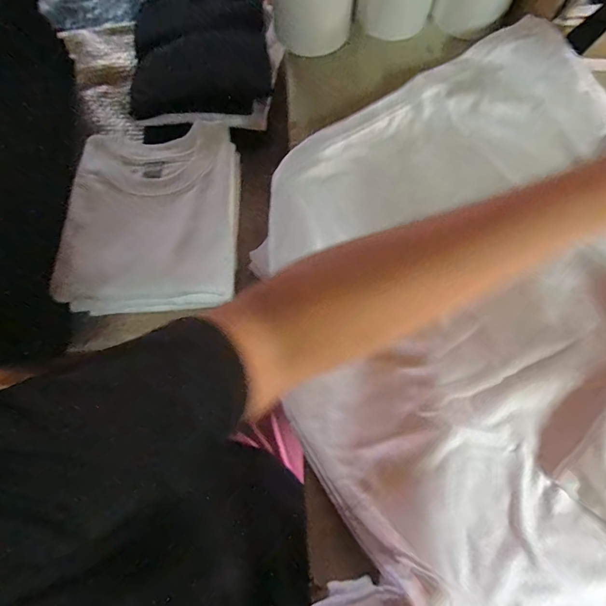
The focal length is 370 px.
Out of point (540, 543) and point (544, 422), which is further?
point (544, 422)

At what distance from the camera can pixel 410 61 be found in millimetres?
552

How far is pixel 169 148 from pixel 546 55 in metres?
0.49

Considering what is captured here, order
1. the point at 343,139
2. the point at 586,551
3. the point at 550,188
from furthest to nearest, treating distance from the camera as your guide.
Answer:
the point at 343,139, the point at 586,551, the point at 550,188

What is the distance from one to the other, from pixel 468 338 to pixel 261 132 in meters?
0.41

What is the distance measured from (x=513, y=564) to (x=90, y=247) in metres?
0.54

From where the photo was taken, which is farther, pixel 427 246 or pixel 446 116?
pixel 446 116

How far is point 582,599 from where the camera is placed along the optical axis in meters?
0.32

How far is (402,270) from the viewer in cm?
23.2

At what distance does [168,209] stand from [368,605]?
1.472 feet

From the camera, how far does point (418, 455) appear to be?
362mm

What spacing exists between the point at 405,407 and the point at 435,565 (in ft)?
0.44

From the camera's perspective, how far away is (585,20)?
0.44 m

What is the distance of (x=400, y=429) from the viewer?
36.9 centimetres

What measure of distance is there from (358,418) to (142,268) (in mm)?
308

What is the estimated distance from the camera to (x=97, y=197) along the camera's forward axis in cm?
45.3

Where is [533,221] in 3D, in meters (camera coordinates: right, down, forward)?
(0.131, -0.046, 0.213)

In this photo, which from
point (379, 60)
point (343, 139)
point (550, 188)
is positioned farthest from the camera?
point (379, 60)

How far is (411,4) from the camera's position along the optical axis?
51.1 cm

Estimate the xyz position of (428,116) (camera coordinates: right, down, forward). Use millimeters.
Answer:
(159, -238, 475)

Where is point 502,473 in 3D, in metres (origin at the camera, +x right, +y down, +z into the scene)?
(0.190, 0.163, 0.356)

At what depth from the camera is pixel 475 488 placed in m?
0.35

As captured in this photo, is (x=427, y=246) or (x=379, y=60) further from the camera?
(x=379, y=60)
